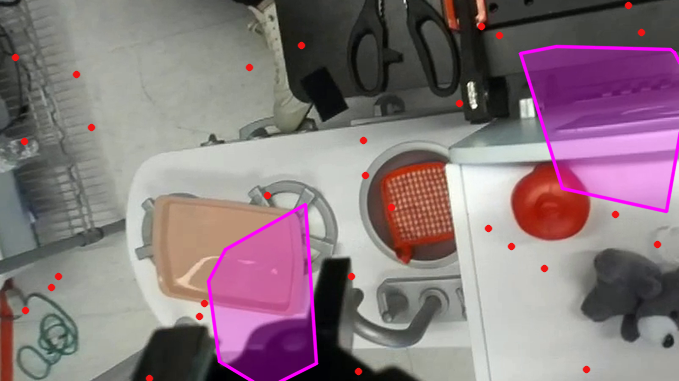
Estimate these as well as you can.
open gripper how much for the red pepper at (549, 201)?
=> 3.8 cm
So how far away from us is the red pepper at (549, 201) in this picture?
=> 31.4 cm
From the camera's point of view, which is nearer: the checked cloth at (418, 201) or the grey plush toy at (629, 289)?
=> The grey plush toy
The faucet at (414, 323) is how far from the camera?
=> 69.7 cm
